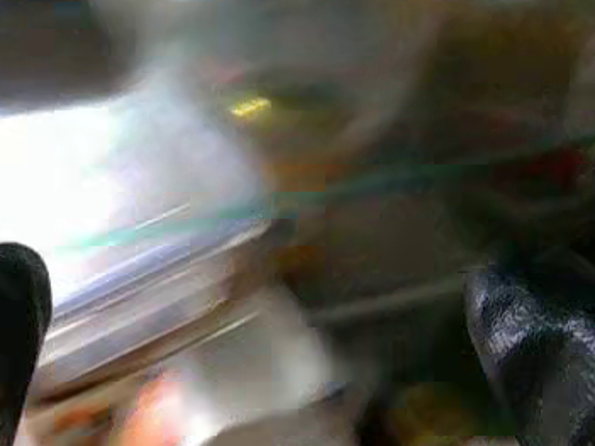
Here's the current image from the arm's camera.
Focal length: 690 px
From the lens, pixel column 287, row 321 is about 0.288m away.
Along the camera's viewing axis, pixel column 256, row 438 is 0.255m out.
The range from the camera to pixel column 63, row 356 is 0.229m.
The camera is separated from pixel column 590, row 375 by 0.075m.
Pixel column 353, row 433 lies at roughly 0.332m from the camera.
Along the camera's viewing axis, pixel column 153, row 265 is 0.232m out.
Relative to the camera, pixel column 568, row 363 sits at a depth of 0.079m.
